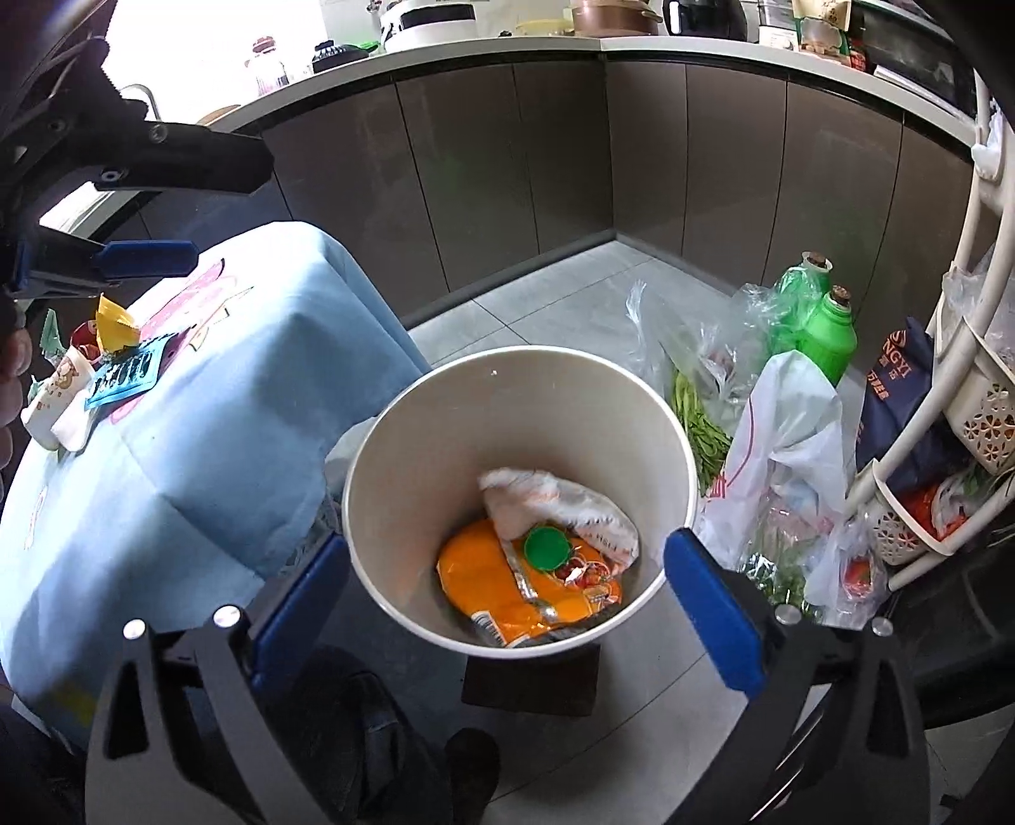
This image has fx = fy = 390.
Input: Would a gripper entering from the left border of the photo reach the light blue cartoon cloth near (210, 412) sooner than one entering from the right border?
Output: yes
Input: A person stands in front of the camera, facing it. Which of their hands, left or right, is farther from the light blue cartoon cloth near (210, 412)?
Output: left
